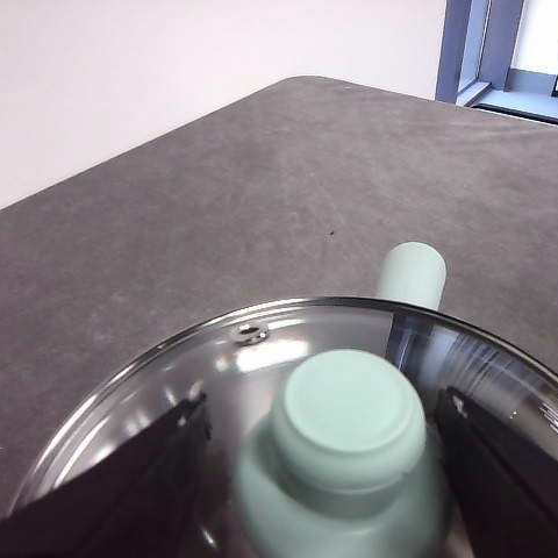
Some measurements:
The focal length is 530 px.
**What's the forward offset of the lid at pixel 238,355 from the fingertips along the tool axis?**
About 2.9 centimeters along the axis.

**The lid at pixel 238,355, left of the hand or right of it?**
Left, I think.

